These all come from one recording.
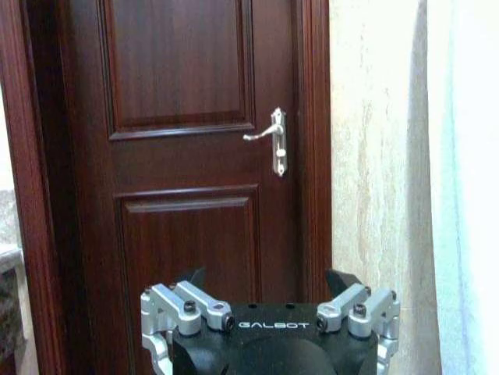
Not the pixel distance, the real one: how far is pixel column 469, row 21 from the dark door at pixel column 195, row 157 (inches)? Approximately 29.4 in.
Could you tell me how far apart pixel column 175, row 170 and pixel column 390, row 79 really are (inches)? Approximately 24.4 in.
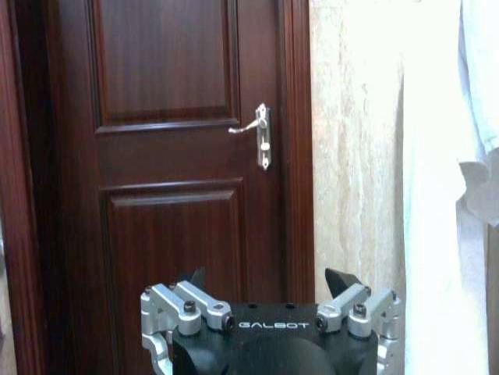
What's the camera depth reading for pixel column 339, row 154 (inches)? Approximately 27.1 in.
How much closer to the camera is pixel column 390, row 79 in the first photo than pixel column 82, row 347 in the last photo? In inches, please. 6.7 in.
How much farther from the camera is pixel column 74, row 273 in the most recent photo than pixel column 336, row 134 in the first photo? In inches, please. 5.4 in.
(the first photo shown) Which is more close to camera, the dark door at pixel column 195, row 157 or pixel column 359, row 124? Pixel column 359, row 124.
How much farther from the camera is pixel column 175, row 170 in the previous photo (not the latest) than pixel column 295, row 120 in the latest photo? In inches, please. 4.1 in.
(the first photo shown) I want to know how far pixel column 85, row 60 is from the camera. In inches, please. Approximately 29.1 in.
